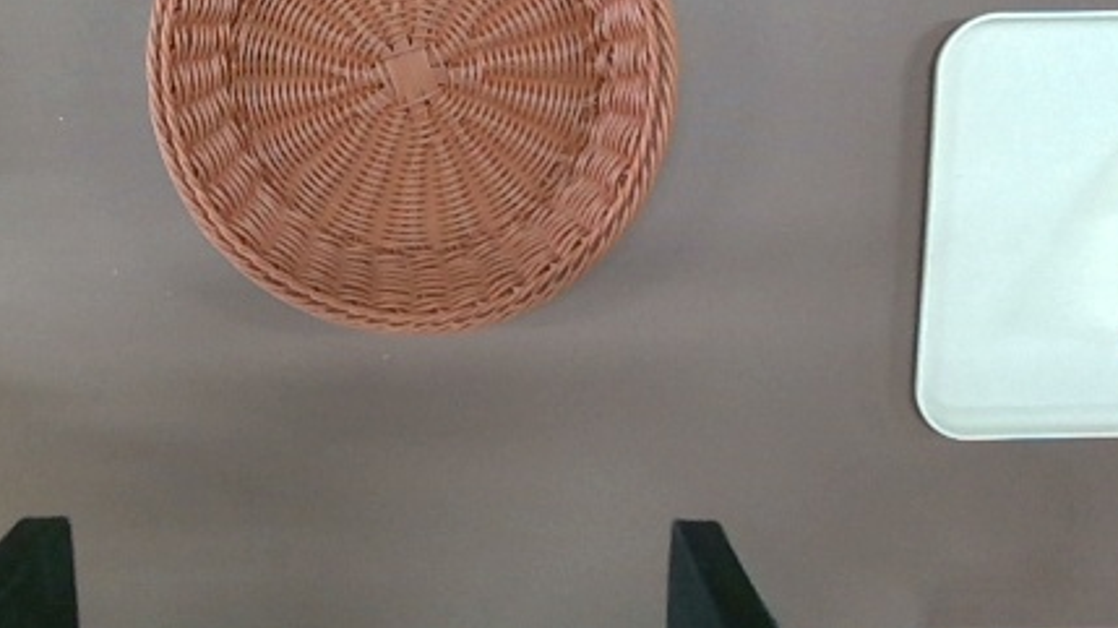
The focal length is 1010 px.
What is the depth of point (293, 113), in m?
0.605
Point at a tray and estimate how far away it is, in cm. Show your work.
Position in the image: (1038, 225)
Edge pixels: (1098, 14), (1098, 433)
Span in pixels = 433 - 14 = 419 px
True span: about 26.3 cm
Distance = focal length * true span / span in pixels = 1010 * 26.3 / 419 = 63.4 cm
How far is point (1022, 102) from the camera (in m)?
0.603
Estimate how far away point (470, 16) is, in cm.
59.5
